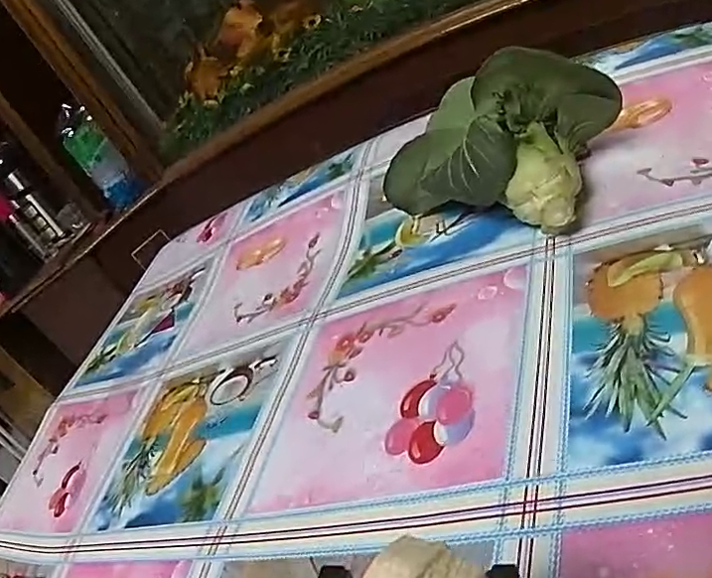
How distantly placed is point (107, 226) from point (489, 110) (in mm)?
1314

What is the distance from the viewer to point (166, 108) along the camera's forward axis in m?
1.408

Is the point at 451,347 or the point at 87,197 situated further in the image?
the point at 87,197

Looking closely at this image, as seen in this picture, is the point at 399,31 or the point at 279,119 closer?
the point at 399,31

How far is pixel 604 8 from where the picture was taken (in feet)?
3.082

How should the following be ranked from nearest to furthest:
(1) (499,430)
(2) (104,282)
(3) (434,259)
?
1. (1) (499,430)
2. (3) (434,259)
3. (2) (104,282)

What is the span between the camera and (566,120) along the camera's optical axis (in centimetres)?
30.1

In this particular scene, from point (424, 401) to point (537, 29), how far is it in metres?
0.964

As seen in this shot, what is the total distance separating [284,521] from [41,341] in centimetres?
212.5

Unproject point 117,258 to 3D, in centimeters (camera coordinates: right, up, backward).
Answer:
(-59.1, 9.7, -145.1)

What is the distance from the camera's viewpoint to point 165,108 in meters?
1.408

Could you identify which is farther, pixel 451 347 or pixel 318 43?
pixel 318 43

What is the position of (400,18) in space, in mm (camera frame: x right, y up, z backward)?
(75, 547, -1137)

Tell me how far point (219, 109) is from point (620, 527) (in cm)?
132.9

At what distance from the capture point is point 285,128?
125.6 cm

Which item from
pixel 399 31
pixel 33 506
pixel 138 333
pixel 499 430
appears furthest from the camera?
pixel 399 31

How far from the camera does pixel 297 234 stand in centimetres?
46.0

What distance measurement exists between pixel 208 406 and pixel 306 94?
37.64 inches

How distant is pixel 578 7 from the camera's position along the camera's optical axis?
3.129ft

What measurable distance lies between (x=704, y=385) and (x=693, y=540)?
5.8 cm

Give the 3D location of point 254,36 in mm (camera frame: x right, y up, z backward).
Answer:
(-217, 541, -1205)

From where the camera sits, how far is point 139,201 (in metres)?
1.406

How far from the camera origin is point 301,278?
413mm
